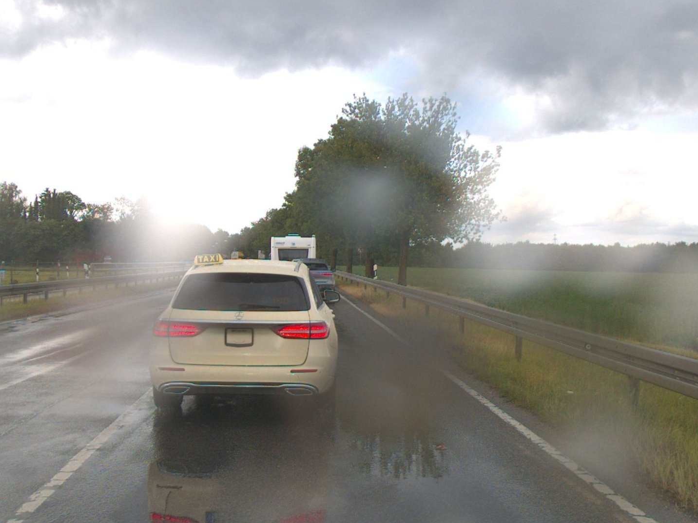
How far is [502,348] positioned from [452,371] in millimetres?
2135

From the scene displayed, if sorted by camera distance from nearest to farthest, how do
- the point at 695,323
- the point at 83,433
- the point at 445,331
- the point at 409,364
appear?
the point at 83,433
the point at 409,364
the point at 445,331
the point at 695,323

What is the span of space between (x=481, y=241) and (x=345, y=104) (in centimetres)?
1138

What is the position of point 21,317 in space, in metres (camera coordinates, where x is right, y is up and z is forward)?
(-8.54, -1.39, 20.28)

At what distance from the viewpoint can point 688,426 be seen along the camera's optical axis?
23.9 ft

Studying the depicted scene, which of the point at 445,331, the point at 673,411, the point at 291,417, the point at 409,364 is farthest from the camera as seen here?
the point at 445,331

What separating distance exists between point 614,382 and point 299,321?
4.60m

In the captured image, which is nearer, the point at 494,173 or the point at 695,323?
the point at 695,323

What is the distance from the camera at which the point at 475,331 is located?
1618 centimetres

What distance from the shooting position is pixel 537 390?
8556 millimetres

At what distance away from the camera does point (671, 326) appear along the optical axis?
74.8 ft

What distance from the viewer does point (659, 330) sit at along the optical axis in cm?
2261

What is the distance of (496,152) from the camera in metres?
44.7

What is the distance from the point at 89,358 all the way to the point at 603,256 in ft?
24.7

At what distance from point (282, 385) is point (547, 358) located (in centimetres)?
628

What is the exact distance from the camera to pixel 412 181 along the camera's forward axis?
143 ft

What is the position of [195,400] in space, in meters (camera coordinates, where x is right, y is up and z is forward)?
(-1.34, -1.15, 6.82)

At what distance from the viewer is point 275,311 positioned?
6.98 meters

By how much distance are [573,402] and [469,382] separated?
7.33ft

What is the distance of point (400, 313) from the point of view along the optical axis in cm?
2071

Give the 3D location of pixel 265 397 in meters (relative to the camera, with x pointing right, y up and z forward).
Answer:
(-0.73, -1.13, 6.86)

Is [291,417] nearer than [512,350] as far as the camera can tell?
Yes

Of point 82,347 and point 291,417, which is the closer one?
point 291,417
